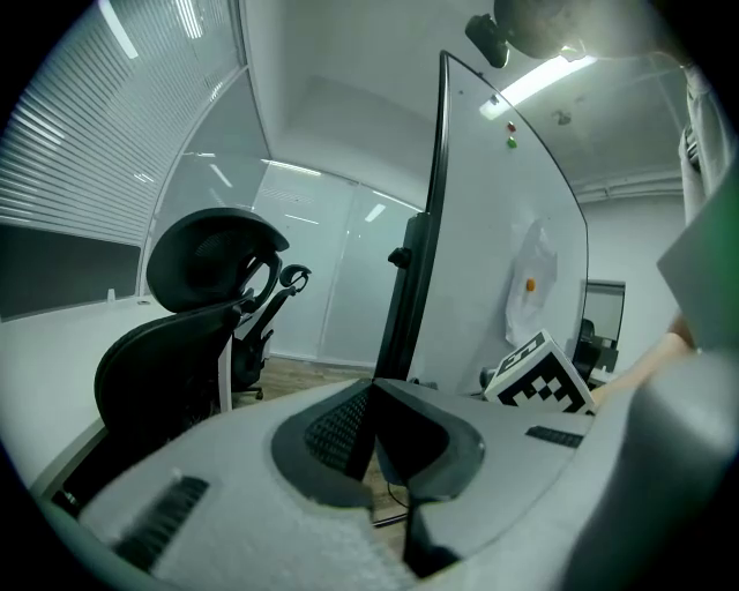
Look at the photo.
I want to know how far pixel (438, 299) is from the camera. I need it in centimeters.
Approx. 21.7 centimeters
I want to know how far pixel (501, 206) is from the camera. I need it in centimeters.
Approx. 25.0 centimeters
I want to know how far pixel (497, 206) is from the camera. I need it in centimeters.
Approx. 24.6 centimeters
